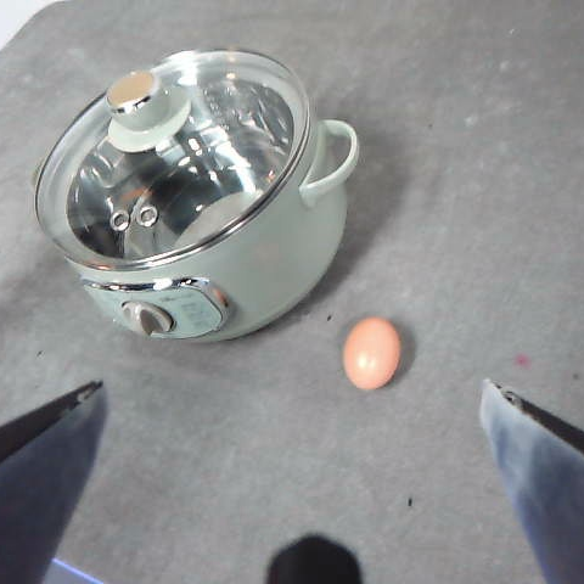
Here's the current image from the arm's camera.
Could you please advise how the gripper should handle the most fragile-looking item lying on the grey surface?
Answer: Grip it gently to avoid cracking.
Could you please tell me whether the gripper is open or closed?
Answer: The gripper is open, with its two fingers spread wide apart.
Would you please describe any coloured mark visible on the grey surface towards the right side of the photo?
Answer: There is a small pinkish-red spot on the grey surface.
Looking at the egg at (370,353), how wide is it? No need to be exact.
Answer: 4 cm.
